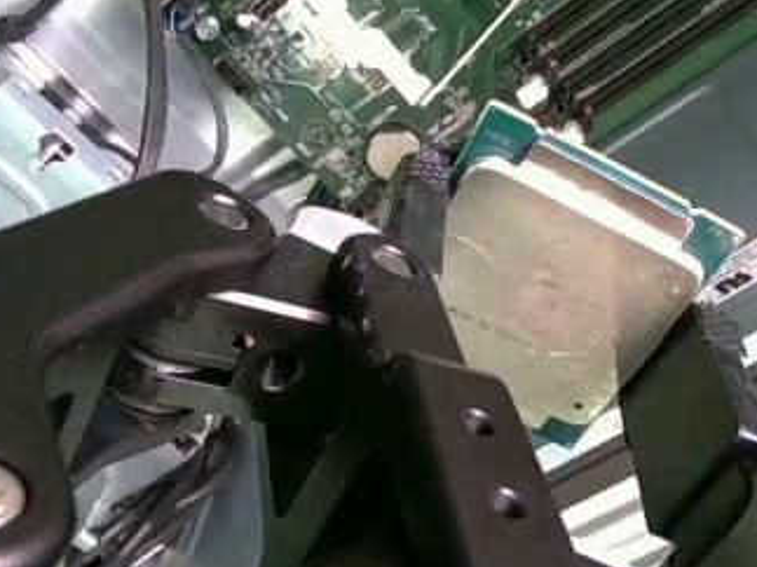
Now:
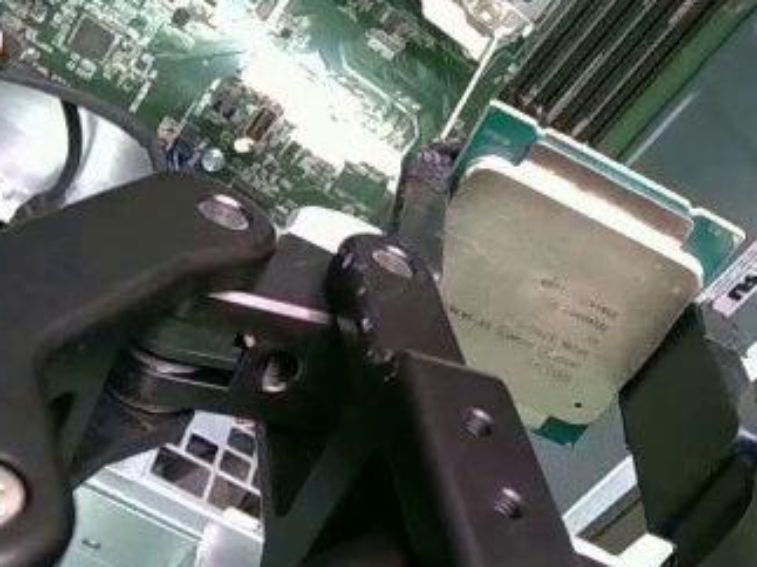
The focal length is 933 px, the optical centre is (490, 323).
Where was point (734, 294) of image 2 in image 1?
[722, 287]
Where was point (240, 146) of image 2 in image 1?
[241, 21]
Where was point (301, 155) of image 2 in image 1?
[301, 47]
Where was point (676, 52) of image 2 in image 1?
[700, 42]
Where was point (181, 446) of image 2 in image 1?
hidden
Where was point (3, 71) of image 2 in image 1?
out of view
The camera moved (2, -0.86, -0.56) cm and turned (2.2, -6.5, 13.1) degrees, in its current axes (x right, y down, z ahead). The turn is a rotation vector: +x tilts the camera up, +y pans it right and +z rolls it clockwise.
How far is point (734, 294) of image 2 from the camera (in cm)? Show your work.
Same point in image 1: (722, 287)
Lens distortion: small
Corrected for the turn = (722, 287) rotated by (-2.2, 6.5, -13.1) degrees = (826, 256)
Disparity in x = 826 - 734 = 92 px
Pixels from centre = 826 - 490 = 336 px
Depth = (focal length * move right - pixels from centre * move ahead) / disparity = (933 * 2 - 336 * (-0.56)) / 92 = (1866 - (-188.16)) / 92 = 2054.16 / 92 = 22.3 cm
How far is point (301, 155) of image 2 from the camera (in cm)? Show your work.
Same point in image 1: (301, 47)
Lens distortion: small
Corrected for the turn = (301, 47) rotated by (-2.2, 6.5, -13.1) degrees = (358, 127)
Disparity in x = 358 - 301 = 57 px
Pixels from centre = 358 - 490 = -132 px
Depth = (focal length * move right - pixels from centre * move ahead) / disparity = (933 * 2 - (-132) * (-0.56)) / 57 = (1866 - 73.92) / 57 = 1792.08 / 57 = 31.4 cm
